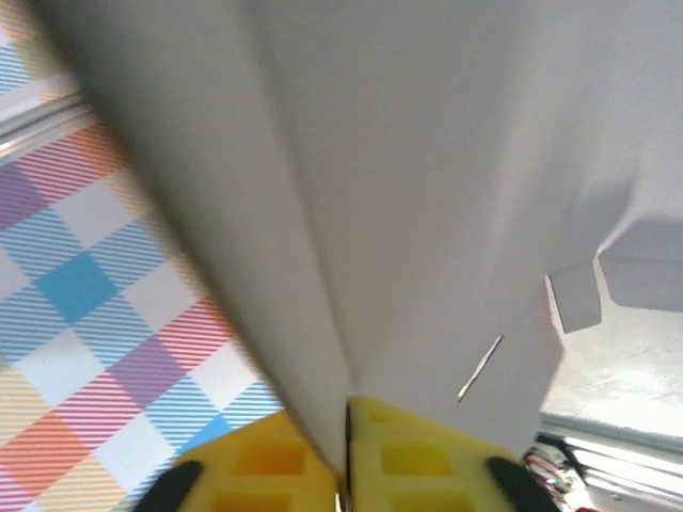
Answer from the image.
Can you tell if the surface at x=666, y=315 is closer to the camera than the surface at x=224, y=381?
Yep.

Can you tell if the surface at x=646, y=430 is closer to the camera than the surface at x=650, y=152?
Nope.

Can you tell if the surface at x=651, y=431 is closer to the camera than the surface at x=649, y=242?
Nope.

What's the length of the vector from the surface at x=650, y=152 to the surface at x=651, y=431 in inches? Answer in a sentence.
A string stretched from the surface at x=650, y=152 to the surface at x=651, y=431 would measure 10.3 inches.

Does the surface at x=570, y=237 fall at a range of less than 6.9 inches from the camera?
Nope.

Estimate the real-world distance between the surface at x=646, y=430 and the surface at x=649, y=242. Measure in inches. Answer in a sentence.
The estimated distance from the surface at x=649, y=242 to the surface at x=646, y=430 is 7.9 inches.

